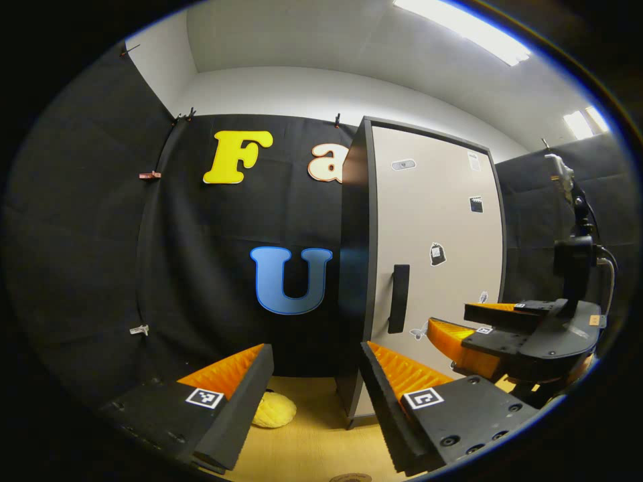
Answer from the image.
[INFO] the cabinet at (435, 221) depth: 0.40m
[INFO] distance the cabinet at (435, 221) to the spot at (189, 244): 0.83m
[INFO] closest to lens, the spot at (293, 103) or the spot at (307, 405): the spot at (307, 405)
